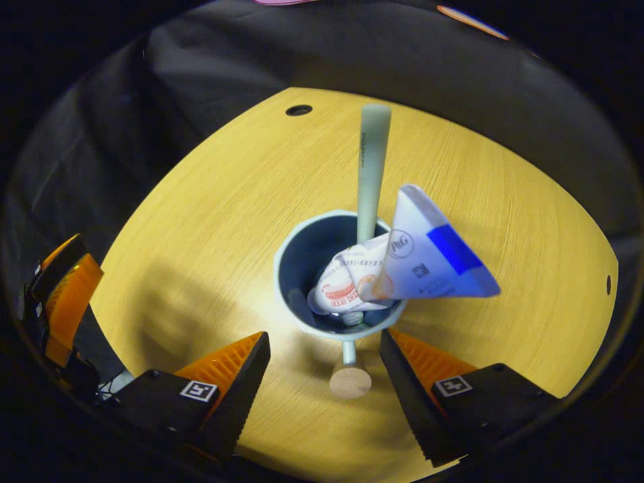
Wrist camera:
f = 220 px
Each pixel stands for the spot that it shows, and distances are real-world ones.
The direct distance between the point at (290, 103) and the point at (244, 215) works out to 36 cm.
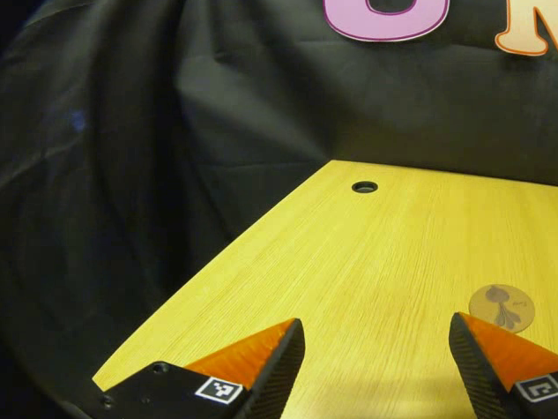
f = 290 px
The direct distance between the point at (349, 148) and the point at (301, 218) works out to 27 cm.
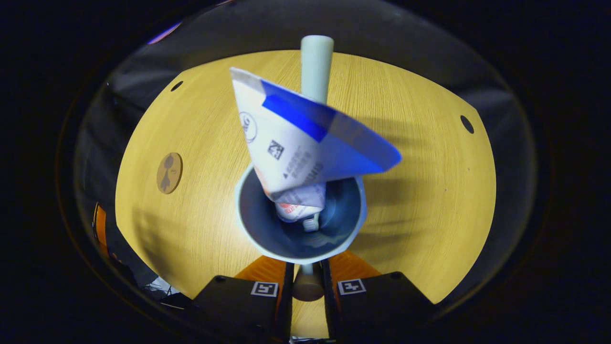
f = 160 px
The direct distance between the point at (176, 177) and the point at (223, 165) works out to 11 cm.
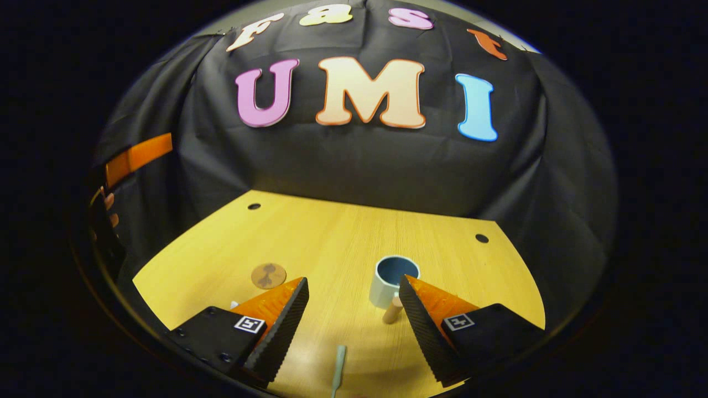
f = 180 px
The direct distance between the point at (415, 201) and the point at (484, 150) works out to 35 cm.
